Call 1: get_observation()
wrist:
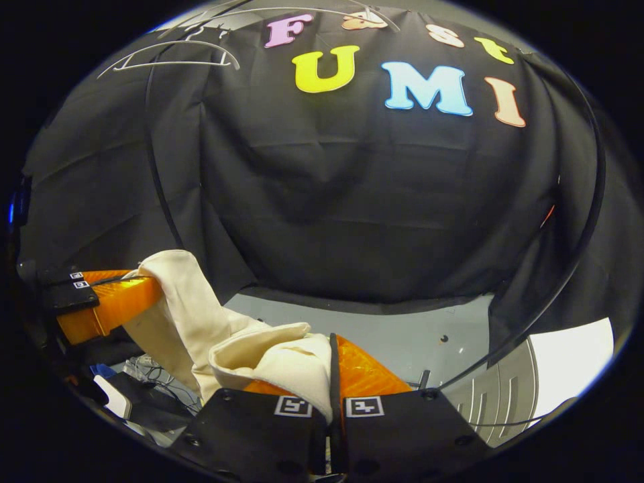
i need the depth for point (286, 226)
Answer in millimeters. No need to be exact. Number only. 879
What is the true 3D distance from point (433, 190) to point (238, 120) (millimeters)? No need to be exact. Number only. 828
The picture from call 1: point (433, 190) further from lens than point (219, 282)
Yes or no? no
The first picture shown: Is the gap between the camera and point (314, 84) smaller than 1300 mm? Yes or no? yes
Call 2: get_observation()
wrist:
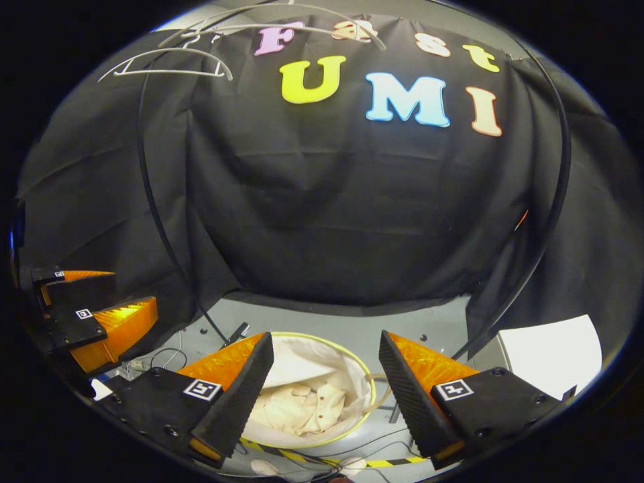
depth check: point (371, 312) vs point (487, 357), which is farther point (371, 312)
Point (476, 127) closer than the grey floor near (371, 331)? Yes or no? yes
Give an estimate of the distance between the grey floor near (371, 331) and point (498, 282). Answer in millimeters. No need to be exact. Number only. 732
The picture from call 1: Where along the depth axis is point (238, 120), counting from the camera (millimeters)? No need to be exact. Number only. 707
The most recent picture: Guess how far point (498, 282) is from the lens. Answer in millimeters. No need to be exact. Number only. 806
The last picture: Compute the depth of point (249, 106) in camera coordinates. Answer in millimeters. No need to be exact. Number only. 683
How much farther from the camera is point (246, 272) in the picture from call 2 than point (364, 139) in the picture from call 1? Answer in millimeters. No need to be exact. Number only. 395
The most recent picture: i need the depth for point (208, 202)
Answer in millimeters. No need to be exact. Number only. 865
